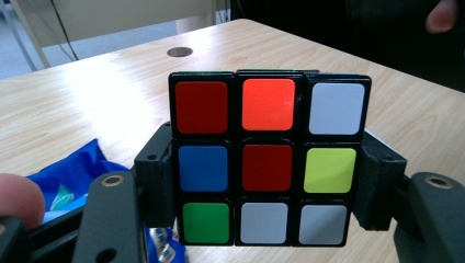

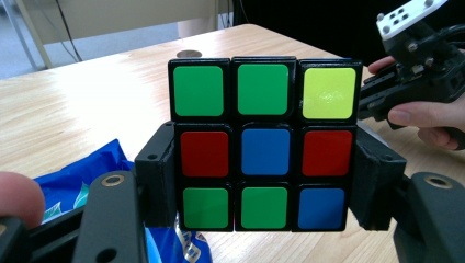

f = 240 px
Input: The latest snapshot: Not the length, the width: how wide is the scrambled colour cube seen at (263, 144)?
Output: 5.8 centimetres.
